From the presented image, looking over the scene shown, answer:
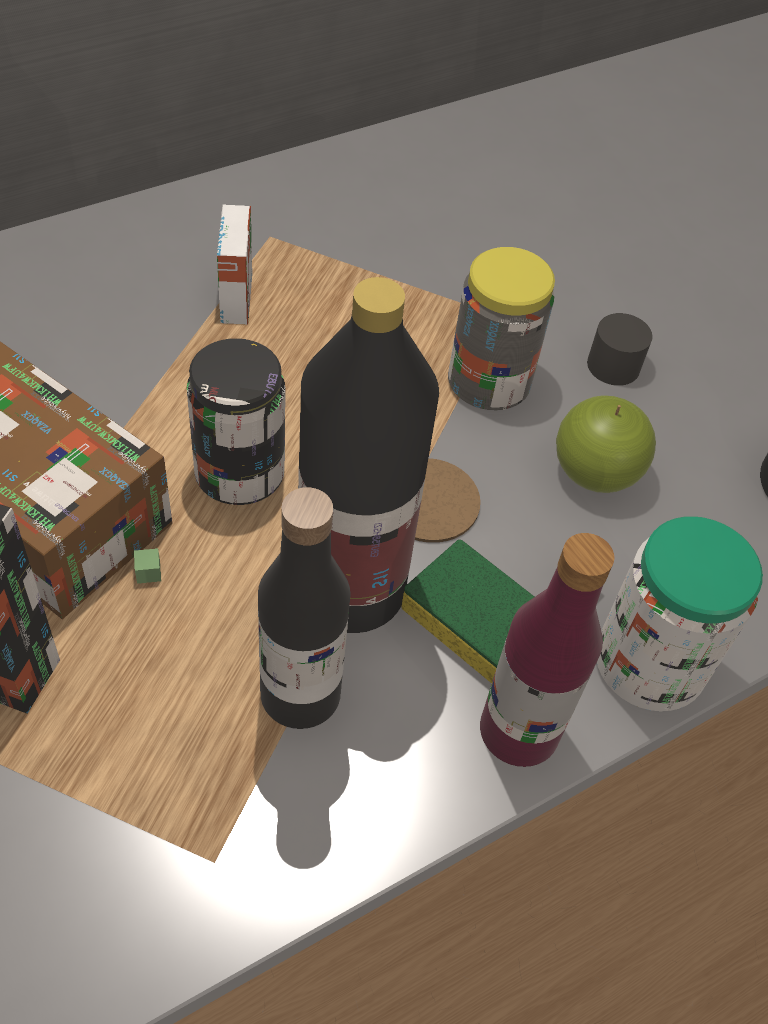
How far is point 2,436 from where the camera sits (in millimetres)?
853

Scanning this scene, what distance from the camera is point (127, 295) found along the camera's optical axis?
107.9 centimetres

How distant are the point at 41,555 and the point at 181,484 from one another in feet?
0.582

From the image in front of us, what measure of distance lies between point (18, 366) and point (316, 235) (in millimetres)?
376

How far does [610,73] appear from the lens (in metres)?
1.367

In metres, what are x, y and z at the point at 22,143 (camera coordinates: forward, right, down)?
(1.111, -0.355, -0.362)

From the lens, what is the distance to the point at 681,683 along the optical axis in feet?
2.676

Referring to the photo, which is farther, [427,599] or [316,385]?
[427,599]

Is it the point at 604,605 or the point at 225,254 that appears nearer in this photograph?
the point at 604,605

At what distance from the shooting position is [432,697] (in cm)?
85.0

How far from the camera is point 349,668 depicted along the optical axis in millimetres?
859

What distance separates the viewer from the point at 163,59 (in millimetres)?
1123

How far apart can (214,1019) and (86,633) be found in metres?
0.872

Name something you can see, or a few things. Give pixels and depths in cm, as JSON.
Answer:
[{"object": "cube", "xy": [147, 566], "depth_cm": 87.7}, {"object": "jar", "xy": [678, 612], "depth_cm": 75.4}]

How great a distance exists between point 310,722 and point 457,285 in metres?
0.500

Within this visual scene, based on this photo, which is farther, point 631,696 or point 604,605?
point 604,605

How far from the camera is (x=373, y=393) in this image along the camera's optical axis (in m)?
0.677

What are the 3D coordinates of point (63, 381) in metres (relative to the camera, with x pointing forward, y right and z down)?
(1.008, -0.286, -0.116)
